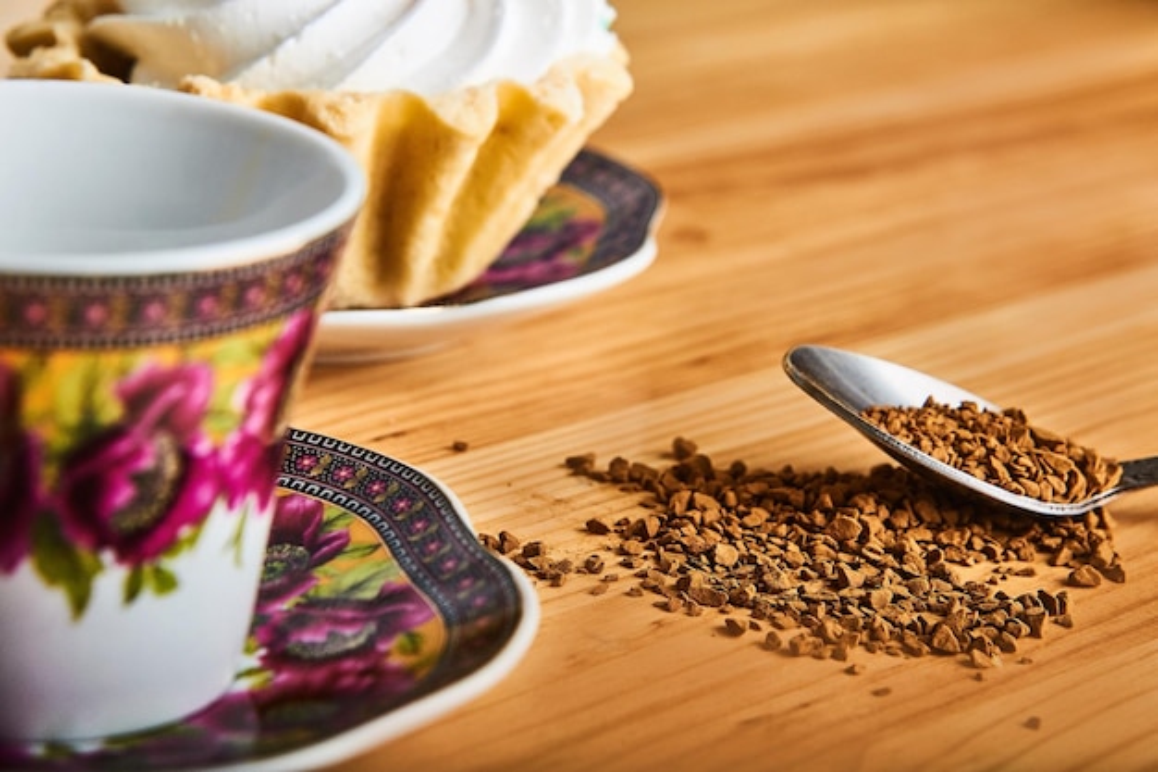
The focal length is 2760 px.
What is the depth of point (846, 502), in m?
0.372
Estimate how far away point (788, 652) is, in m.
0.334
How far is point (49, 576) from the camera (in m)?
0.288
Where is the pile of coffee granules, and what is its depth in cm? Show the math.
Pixel: (833, 556)
Edges: (483, 539), (1121, 578)
Span in the image = √((1121 - 483)² + (578 - 539)²) = 639 px
Actual span ≈ 8.3 cm
Depth = focal length × actual span / span in the image = 2760 × 8.3 / 639 = 35.8 cm
